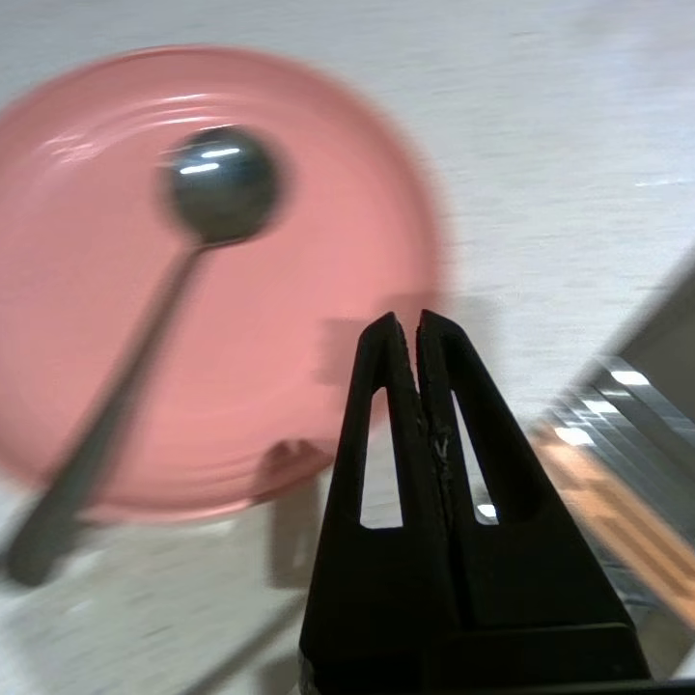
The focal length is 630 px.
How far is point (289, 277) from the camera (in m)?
0.245
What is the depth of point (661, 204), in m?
0.285
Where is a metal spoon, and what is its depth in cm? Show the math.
Pixel: (158, 318)
Edges: (61, 563), (244, 131)
Size in pixels = √((244 − 61)² + (563 − 131)²) = 469 px
True size ≈ 17.6 cm
Depth = focal length × true size / size in pixels = 630 × 17.6 / 469 = 23.6 cm
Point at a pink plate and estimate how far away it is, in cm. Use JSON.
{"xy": [42, 318], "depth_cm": 23.3}
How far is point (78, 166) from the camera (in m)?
0.252
